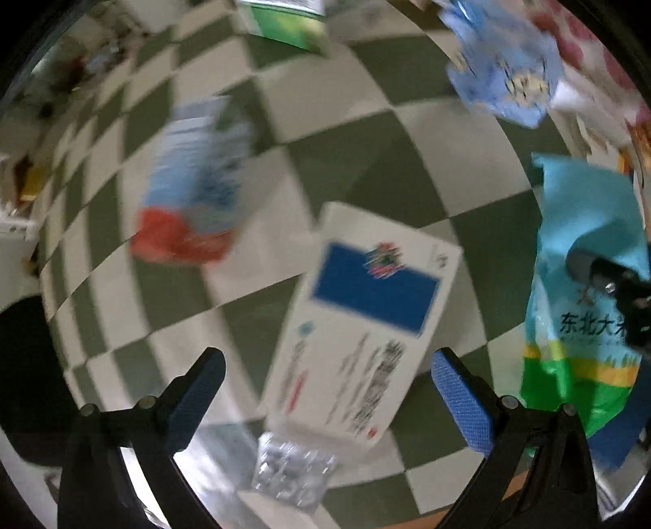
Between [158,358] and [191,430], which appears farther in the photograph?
[158,358]

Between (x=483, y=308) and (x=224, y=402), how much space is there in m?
0.29

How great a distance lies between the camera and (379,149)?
219 millimetres

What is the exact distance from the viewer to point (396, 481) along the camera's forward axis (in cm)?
22.3

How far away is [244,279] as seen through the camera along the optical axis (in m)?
0.24

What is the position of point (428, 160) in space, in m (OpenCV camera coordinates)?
(0.102, -0.117, 0.213)

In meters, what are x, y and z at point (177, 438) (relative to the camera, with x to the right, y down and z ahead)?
(-0.053, 0.057, 0.063)

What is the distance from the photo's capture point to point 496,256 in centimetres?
20.5

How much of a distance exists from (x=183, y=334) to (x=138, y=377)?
0.14 m

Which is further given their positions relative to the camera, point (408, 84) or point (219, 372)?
point (408, 84)

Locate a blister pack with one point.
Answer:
(291,474)

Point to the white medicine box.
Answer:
[358, 338]

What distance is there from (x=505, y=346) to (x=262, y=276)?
0.26m

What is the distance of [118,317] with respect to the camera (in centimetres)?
26.4

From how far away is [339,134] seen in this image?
8.83 inches

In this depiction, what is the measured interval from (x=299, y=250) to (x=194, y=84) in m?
0.32

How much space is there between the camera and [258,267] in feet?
0.77

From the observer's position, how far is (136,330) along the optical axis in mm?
259

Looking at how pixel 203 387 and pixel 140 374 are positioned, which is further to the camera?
pixel 140 374
